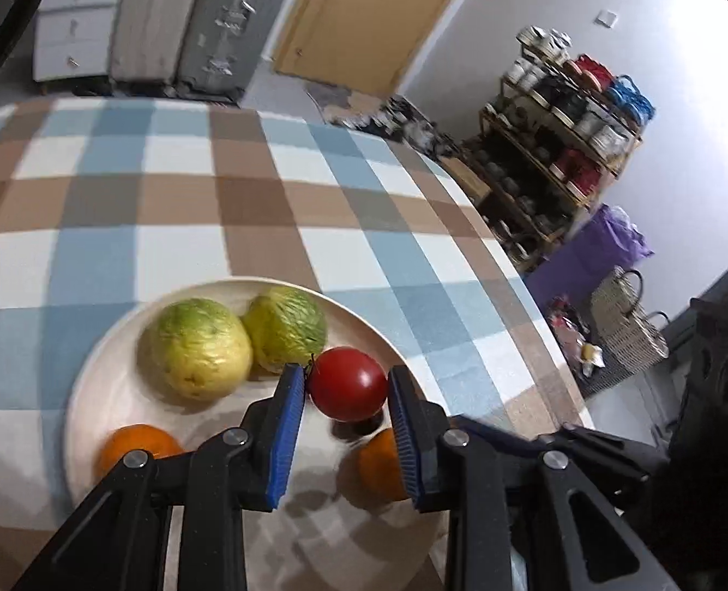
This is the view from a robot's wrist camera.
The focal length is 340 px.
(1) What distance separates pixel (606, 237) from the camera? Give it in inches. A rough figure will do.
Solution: 42 inches
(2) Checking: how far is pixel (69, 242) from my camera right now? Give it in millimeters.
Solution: 168 millimeters
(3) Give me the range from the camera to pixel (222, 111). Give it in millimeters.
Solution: 343 millimeters
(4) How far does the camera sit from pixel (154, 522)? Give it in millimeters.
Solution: 52 millimeters
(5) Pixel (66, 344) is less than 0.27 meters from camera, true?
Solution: Yes
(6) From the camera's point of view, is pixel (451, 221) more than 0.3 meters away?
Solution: Yes
